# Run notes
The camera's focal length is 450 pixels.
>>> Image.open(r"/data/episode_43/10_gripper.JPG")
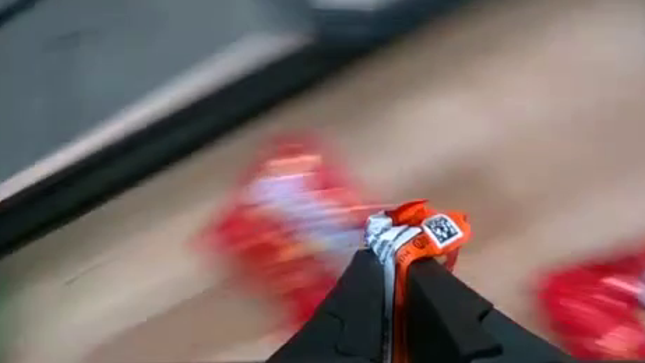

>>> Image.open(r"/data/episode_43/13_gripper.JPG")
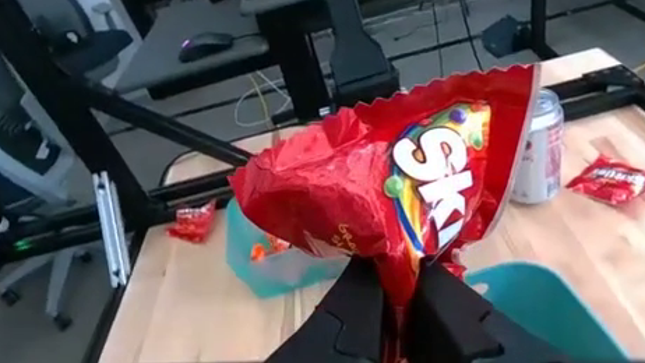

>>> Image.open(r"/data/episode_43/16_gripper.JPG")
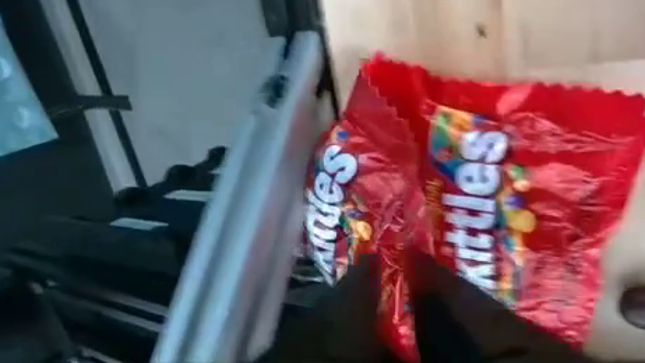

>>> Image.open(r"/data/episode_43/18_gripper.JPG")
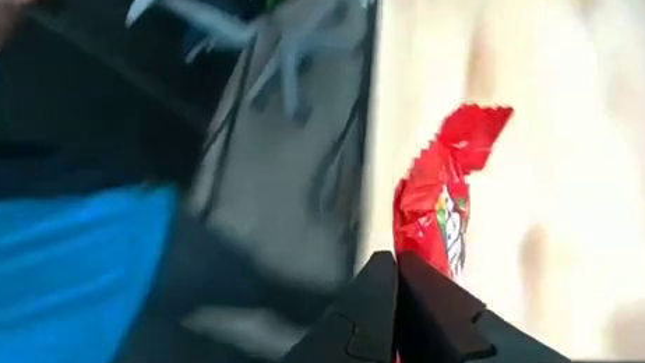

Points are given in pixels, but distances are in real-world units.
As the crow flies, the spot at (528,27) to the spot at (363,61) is 0.196 metres.
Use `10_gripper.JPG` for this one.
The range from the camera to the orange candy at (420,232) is 0.105 metres.
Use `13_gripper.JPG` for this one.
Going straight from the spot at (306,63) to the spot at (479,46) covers 2.082 metres.
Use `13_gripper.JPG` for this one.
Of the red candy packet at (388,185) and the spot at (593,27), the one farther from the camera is the spot at (593,27).
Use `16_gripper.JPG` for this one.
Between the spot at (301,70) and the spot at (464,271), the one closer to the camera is the spot at (464,271).
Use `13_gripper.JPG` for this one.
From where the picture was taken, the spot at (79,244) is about 0.707 metres away.
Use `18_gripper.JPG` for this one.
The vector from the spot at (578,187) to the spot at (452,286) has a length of 0.271 metres.
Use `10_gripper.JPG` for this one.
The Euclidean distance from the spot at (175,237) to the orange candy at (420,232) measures 0.162 metres.
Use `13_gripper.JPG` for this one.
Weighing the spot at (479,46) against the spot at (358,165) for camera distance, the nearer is the spot at (358,165).
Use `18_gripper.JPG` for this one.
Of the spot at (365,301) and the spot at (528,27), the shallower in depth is the spot at (365,301).
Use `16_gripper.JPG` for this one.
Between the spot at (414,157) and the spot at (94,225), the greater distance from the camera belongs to the spot at (94,225).
